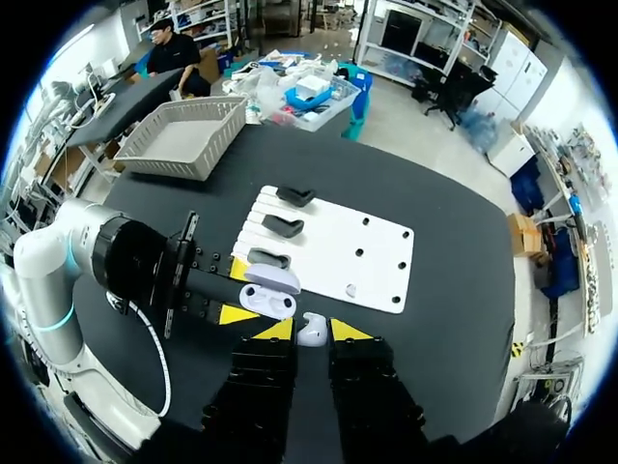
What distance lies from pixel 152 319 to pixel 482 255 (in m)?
0.713

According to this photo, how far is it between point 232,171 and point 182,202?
12.5 centimetres

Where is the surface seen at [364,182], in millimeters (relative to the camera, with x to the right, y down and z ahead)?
(106, -125, 400)

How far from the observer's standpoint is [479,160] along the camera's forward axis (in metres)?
1.679

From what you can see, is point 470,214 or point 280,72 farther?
point 280,72

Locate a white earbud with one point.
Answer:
(311, 334)

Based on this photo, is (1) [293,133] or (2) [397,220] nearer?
(2) [397,220]

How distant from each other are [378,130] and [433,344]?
1839 millimetres

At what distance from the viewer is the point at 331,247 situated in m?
0.334

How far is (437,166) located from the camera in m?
1.529

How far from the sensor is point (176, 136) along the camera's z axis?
43.5cm

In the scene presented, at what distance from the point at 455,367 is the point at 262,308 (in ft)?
1.273

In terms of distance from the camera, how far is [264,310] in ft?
0.532

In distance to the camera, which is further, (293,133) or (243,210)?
(293,133)

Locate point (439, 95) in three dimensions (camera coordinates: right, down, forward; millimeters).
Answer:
(1715, -2004, 1816)

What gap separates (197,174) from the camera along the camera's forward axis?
34.9 cm

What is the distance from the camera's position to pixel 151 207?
349 millimetres

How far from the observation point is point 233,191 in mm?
372
